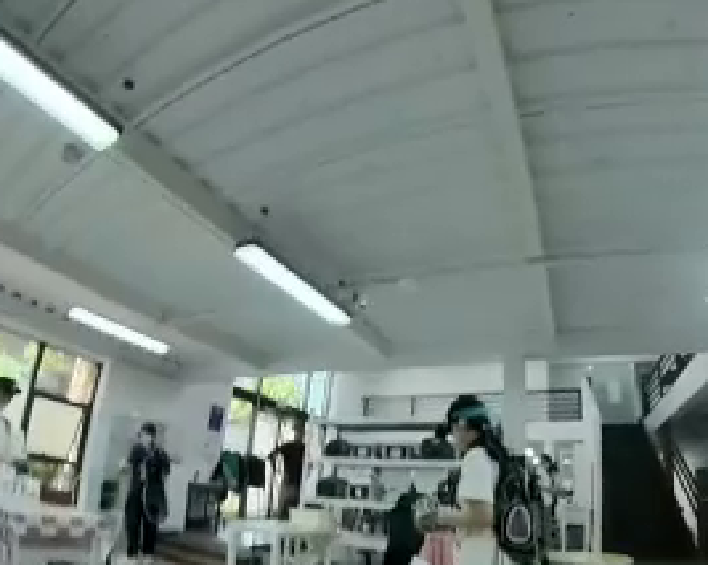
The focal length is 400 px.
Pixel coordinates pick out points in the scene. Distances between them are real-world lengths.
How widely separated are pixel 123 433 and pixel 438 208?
15.455 ft

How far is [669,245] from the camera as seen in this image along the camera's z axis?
2358mm

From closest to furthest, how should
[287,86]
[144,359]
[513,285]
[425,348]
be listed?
[287,86] → [513,285] → [425,348] → [144,359]

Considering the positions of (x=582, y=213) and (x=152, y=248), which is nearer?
(x=582, y=213)

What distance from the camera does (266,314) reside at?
440.4 cm

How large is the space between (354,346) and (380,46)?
11.522 ft

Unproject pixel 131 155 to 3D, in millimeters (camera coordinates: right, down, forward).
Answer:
(-1271, -758, 2318)

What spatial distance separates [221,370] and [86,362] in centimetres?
178.2

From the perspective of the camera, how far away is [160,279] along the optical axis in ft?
12.966

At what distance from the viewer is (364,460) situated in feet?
12.331

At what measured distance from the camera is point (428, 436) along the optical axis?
141.81 inches

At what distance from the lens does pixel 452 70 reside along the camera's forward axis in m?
1.836

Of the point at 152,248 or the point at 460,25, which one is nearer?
the point at 460,25

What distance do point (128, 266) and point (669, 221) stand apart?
442.5 centimetres

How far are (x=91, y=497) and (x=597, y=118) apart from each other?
6.071 meters

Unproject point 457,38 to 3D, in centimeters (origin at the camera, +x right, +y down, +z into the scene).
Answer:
(39.4, -109.2, 169.2)

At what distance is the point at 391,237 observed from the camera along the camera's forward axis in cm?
301.0

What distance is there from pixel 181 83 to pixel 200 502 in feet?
16.041

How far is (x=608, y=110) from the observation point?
5.703 ft

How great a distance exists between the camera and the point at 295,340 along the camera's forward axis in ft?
16.241

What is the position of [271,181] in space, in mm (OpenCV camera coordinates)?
(-525, -644, 2685)

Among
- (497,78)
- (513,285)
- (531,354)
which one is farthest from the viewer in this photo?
(531,354)

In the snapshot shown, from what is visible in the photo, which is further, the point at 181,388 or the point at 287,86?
the point at 181,388
